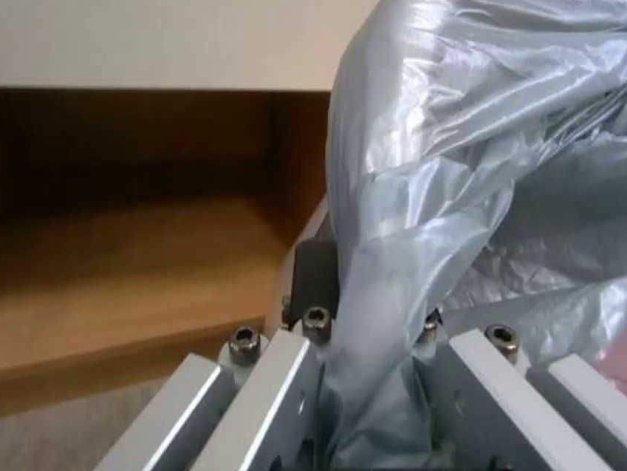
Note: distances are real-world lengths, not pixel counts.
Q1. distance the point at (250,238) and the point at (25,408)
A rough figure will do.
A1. 28 centimeters.

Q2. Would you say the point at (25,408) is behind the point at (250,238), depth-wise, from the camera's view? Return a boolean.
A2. False

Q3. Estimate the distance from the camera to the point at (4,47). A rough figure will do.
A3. 21 centimeters.

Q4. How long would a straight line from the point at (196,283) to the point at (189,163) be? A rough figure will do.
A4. 22 centimeters.

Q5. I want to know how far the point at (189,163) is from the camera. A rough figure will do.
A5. 61 centimeters.

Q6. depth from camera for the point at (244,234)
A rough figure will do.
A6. 52 centimeters.

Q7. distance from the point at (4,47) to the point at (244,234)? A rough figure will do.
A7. 33 centimeters.

